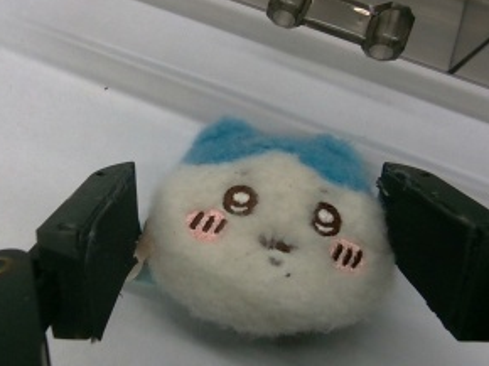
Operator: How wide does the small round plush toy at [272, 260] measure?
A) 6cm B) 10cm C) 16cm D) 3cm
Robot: A
